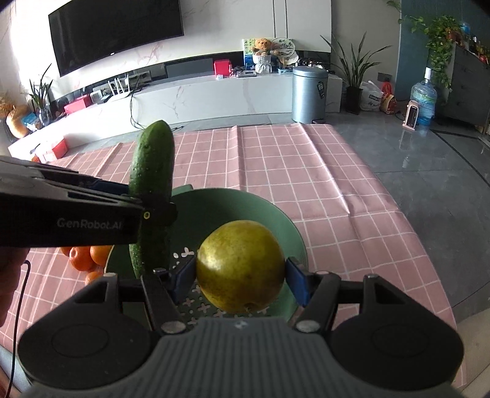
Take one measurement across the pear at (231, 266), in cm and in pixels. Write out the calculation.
Actual size: about 4.9 cm
Endpoints: (196, 268), (284, 265)
Apparent size = sqrt((284 - 196)^2 + (268 - 265)^2) = 88 px
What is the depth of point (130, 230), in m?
0.102
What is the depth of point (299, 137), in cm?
52.3
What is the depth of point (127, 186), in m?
0.177
